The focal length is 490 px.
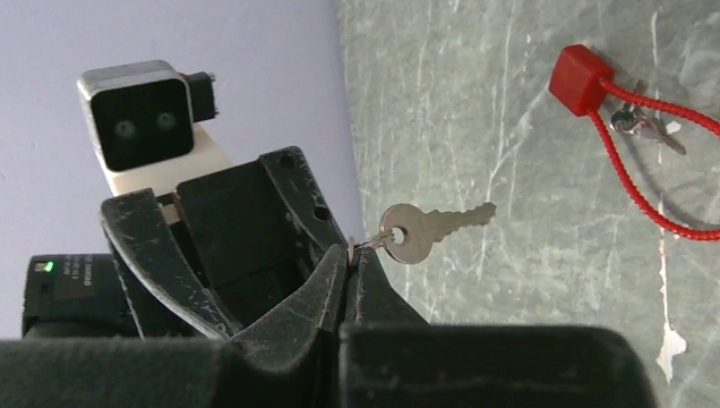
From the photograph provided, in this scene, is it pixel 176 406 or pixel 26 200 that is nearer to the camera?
pixel 176 406

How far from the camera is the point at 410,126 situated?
0.55 m

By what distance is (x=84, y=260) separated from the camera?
0.900 ft

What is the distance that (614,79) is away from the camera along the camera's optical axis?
288 mm

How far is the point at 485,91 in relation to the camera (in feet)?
1.34

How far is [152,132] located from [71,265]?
97 mm

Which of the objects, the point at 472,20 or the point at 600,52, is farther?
the point at 472,20

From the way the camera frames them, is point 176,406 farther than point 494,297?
No

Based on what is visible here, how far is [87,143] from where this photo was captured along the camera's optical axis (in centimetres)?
64.5

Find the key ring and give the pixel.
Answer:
[369, 243]

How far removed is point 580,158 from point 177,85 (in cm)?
25.2

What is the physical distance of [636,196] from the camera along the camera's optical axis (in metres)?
0.27

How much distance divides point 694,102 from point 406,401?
0.28 meters

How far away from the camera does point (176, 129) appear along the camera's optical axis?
0.23 m

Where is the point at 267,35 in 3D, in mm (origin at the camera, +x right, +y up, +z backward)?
(-132, 242, -704)

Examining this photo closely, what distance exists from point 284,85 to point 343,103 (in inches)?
3.63

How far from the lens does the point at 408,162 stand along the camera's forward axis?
57.0 centimetres

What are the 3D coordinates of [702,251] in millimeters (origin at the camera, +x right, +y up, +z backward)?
(183, -25, -256)
